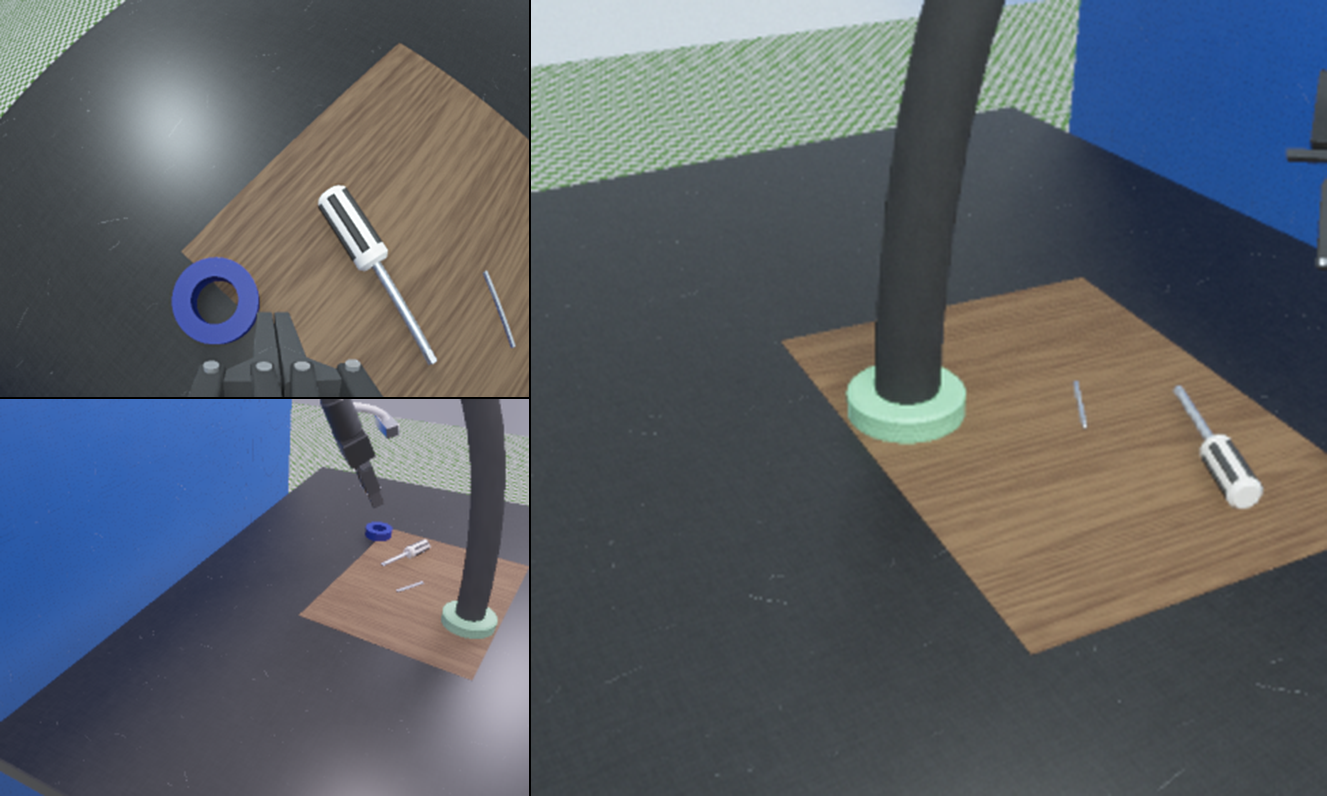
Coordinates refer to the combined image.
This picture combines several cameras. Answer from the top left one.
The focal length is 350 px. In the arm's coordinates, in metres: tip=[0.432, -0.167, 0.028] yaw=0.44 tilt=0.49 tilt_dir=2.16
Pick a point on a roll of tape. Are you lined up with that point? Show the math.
Roll of tape: pixel (192, 291)
Where the gripper would land: (275, 340)
Error right in the image ~ -0.054 m
Error up in the image ~ 0.032 m
Image right, in the arm's axes = (cos(yaw), sin(yaw)) = (cos(0.44), sin(0.44)) = (0.905, 0.426)
Image up, in the arm's axes = (-sin(yaw), cos(yaw)) = (-0.426, 0.905)
Move = error right * image right + error up * image up = -0.054 * (0.905, 0.426) + 0.032 * (-0.426, 0.905) = (-0.063, 0.006) m
New position = tip + move = (0.432, -0.167) + (-0.063, 0.006) = (0.369, -0.161) m
Distance to move = sqrt((-0.063)**2 + 0.006**2) = 0.063 m
Lined up (within 0.02 m)? 0.063 >= 0.02, so no
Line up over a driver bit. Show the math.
Driver bit: pixel (500, 309)
Where the gripper would land: (275, 340)
Error right in the image ~ 0.176 m
Error up in the image ~ 0.012 m
Image right, in the arm's axes = (cos(yaw), sin(yaw)) = (cos(0.44), sin(0.44)) = (0.905, 0.426)
Image up, in the arm's axes = (-sin(yaw), cos(yaw)) = (-0.426, 0.905)
Move = error right * image right + error up * image up = 0.176 * (0.905, 0.426) + 0.012 * (-0.426, 0.905) = (0.154, 0.086) m
New position = tip + move = (0.432, -0.167) + (0.154, 0.086) = (0.586, -0.081) m
Distance to move = sqrt(0.154**2 + 0.086**2) = 0.176 m
Lined up already (within 0.02 m)? 0.176 >= 0.02, so no
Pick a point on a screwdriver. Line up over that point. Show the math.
Screwdriver: pixel (368, 252)
Where the gripper would land: (275, 340)
Error right in the image ~ 0.062 m
Error up in the image ~ 0.055 m
Image right, in the arm's axes = (cos(yaw), sin(yaw)) = (cos(0.44), sin(0.44)) = (0.905, 0.426)
Image up, in the arm's axes = (-sin(yaw), cos(yaw)) = (-0.426, 0.905)
Move = error right * image right + error up * image up = 0.062 * (0.905, 0.426) + 0.055 * (-0.426, 0.905) = (0.033, 0.076) m
New position = tip + move = (0.432, -0.167) + (0.033, 0.076) = (0.465, -0.091) m
Distance to move = sqrt(0.033**2 + 0.076**2) = 0.083 m
Lined up already (within 0.02 m)? 0.083 >= 0.02, so no
